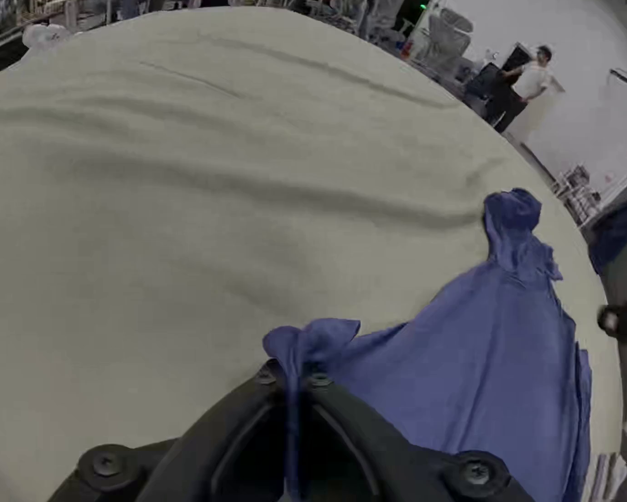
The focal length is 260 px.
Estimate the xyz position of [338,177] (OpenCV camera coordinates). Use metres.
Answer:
(0.025, -0.070, 0.241)

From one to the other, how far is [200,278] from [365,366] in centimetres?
11.1

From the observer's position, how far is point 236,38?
1.287 ft

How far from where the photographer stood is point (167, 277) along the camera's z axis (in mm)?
138

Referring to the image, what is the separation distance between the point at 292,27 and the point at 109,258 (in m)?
0.84

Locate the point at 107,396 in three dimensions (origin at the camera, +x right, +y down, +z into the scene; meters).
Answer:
(-0.106, 0.077, 0.092)

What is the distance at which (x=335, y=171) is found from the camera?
0.800ft

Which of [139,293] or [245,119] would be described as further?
[245,119]

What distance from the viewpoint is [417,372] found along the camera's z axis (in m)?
0.15

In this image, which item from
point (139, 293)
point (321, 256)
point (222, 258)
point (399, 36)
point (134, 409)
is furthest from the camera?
point (399, 36)

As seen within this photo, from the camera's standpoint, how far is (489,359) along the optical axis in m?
0.18

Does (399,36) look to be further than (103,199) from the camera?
Yes

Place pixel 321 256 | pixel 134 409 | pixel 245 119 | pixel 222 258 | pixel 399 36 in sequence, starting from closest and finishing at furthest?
pixel 134 409 → pixel 222 258 → pixel 321 256 → pixel 245 119 → pixel 399 36

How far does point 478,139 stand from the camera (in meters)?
0.60

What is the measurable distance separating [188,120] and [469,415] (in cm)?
35.1

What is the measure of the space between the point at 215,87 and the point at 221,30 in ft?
1.07

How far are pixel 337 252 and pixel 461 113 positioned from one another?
2.712 ft

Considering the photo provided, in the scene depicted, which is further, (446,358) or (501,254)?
(501,254)

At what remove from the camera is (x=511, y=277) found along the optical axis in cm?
25.2

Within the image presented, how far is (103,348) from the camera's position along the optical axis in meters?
0.10

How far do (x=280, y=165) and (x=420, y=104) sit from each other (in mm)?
491

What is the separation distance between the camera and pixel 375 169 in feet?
0.90

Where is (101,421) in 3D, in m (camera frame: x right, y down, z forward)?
(-0.107, 0.089, 0.084)
